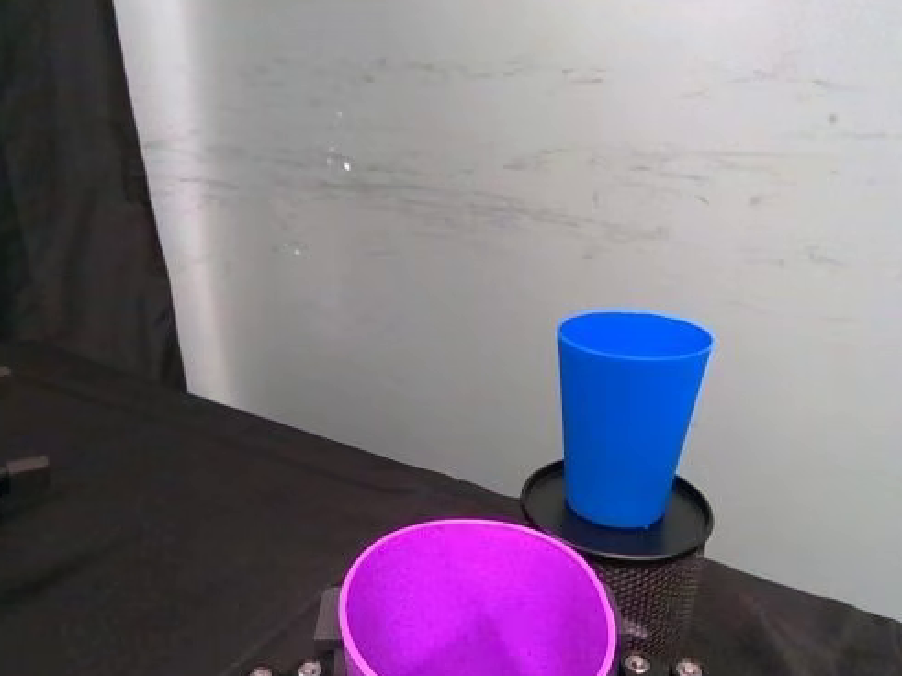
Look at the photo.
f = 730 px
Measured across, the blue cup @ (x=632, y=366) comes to 51 millimeters.
